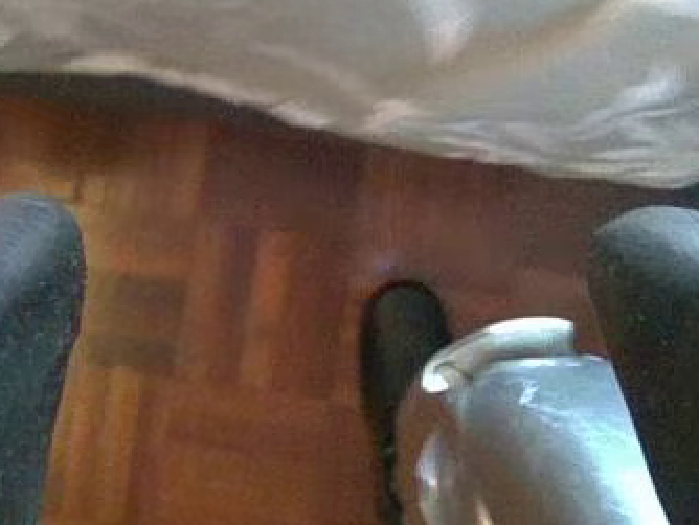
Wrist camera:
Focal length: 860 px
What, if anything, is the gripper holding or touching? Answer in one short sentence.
A shiny silvery object is beside the right finger, but I can't tell whether the gripper is touching it.
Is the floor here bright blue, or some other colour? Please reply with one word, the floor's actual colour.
Brown
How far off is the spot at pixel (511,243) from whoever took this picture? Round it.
Approximately 0.70 m.
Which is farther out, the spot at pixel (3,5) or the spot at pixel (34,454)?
The spot at pixel (3,5) is farther.
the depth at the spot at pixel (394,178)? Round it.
Somewhere near 0.70 m.
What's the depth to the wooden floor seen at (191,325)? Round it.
It's about 0.70 m away.
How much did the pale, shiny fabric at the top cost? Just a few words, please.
Can't tell from a photo.
